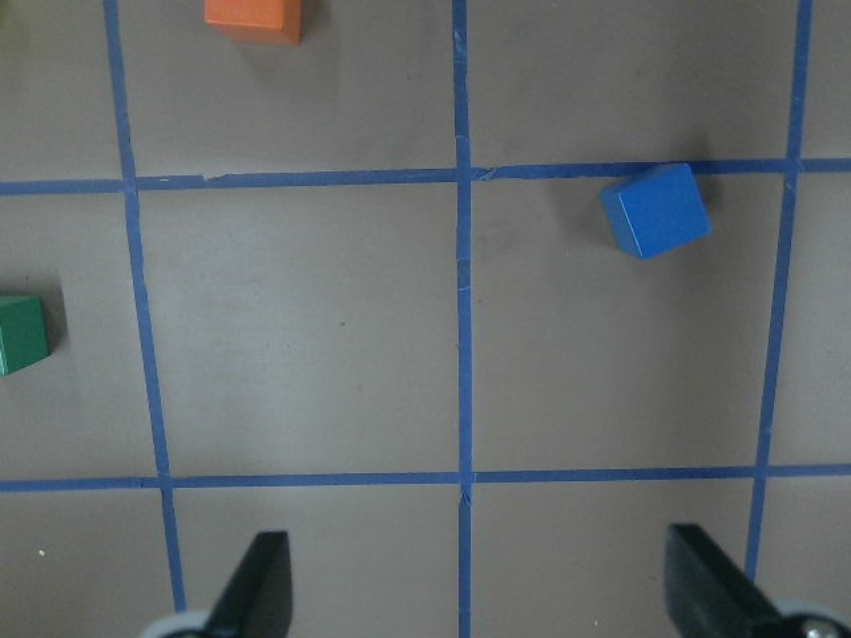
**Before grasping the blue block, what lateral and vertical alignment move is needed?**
Right by 135 millimetres, up by 102 millimetres.

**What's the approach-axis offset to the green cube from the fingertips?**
Roughly 295 millimetres.

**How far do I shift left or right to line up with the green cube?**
Left by 311 millimetres.

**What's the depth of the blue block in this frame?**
Roughly 402 millimetres.

